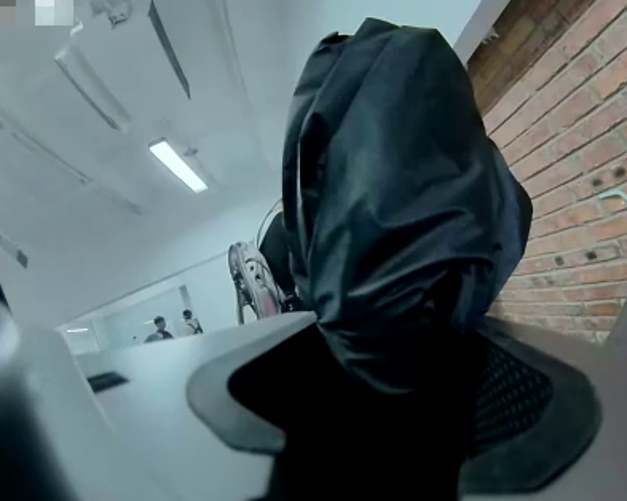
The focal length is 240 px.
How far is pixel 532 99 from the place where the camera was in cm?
34.6

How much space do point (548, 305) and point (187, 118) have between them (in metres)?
3.418

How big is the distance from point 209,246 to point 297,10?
366.5cm

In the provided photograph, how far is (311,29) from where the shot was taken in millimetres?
1127

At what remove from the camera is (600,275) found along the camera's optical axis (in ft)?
1.167

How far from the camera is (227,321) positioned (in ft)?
13.264

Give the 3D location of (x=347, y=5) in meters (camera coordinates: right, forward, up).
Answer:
(0.063, 0.694, 1.015)

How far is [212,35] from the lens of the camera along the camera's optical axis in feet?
5.359

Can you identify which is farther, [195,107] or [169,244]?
[169,244]

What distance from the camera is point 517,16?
0.821ft

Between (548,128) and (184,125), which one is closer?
(548,128)

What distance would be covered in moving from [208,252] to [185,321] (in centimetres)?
118.9

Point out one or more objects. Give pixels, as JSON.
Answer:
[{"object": "bunched black canopy", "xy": [398, 213]}]

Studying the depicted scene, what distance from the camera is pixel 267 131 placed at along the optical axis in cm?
318.1

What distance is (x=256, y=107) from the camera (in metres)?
2.631

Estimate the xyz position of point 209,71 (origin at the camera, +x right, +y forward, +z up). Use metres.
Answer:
(-1.145, 2.001, 1.662)

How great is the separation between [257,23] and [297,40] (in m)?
0.483
